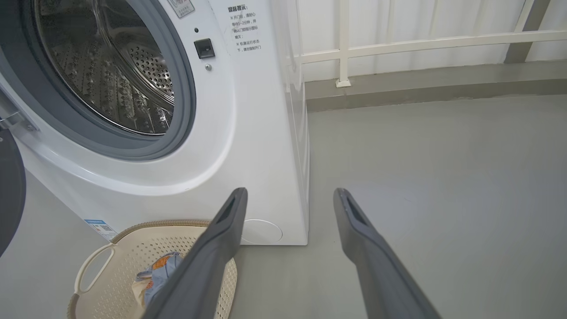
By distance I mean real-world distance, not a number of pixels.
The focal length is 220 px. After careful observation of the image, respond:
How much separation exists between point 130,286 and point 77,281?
0.111 meters

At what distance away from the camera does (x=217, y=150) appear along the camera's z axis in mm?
368

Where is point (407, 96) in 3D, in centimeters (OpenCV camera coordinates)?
(55.9, -29.0, 98.4)

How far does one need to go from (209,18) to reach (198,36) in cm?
2.6

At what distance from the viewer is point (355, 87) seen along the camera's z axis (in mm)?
1053

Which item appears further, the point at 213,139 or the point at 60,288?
the point at 60,288

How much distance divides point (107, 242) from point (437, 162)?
103.2cm

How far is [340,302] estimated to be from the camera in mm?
418

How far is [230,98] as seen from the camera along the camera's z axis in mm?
306

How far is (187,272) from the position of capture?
0.060 metres

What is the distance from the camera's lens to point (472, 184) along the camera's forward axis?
1.915 feet

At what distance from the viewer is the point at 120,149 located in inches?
15.45

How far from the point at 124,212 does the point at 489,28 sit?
4.736 feet

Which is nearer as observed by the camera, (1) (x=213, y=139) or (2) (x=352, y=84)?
(1) (x=213, y=139)

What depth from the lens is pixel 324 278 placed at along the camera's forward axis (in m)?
0.458

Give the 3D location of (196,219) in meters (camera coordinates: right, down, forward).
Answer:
(-0.192, 0.130, 0.477)

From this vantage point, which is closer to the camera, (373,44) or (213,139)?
(213,139)

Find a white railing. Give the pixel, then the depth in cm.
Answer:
(398, 44), 93.2 cm
